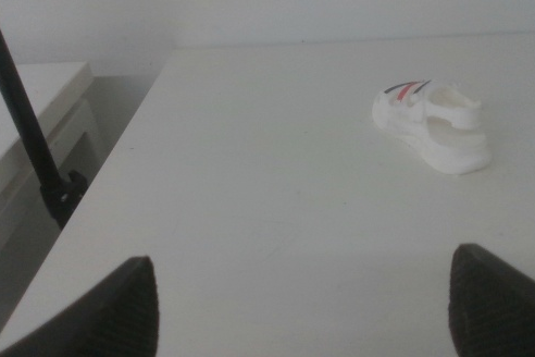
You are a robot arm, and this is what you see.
Give me the width of the shoe at pixel (x=432, y=127), please.
[a] 0.032 m
[b] 0.203 m
[c] 0.110 m
[d] 0.060 m
Answer: d
how long the shoe at pixel (x=432, y=127) is?
[a] 0.012 m
[b] 0.051 m
[c] 0.104 m
[d] 0.025 m
Answer: c
Distance between the shoe at pixel (x=432, y=127) and the black pole at pixel (x=13, y=96) please
[a] 0.674 m
[b] 0.363 m
Answer: b
